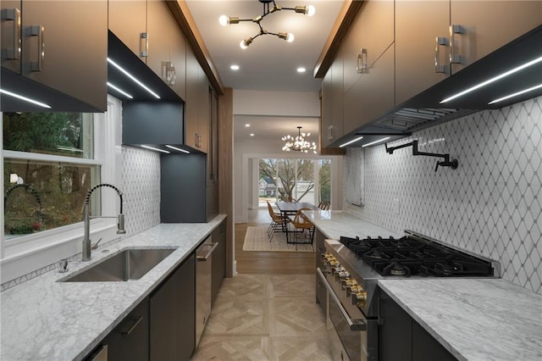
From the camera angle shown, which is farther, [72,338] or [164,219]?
[164,219]

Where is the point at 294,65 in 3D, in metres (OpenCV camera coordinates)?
(0.27, -1.31, 3.26)

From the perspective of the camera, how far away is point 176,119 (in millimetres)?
2381

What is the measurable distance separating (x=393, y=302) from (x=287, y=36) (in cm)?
200

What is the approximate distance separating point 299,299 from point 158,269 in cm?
226

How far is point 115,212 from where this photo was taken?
221 cm

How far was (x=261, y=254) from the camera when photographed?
5.38m

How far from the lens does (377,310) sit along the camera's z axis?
1384 millimetres

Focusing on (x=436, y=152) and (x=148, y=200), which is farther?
(x=148, y=200)

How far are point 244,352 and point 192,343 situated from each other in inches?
17.9

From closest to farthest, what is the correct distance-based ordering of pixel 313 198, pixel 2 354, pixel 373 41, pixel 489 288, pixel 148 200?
pixel 2 354
pixel 489 288
pixel 373 41
pixel 148 200
pixel 313 198

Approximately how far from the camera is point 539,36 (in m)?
0.75

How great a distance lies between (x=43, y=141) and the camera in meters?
1.59

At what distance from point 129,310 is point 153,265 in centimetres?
106

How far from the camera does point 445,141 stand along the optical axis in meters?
1.81

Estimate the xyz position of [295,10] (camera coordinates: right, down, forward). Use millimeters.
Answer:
(170, -1193, 1997)

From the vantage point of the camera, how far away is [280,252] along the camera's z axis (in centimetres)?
549

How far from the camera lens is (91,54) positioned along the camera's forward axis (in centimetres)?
113

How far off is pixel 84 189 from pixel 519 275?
8.32 feet

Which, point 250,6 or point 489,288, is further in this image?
point 250,6

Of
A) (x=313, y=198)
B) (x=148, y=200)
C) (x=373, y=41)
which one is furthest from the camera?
(x=313, y=198)

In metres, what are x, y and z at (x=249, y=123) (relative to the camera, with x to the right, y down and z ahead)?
(-0.51, -1.36, 6.75)

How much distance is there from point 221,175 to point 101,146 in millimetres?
2052
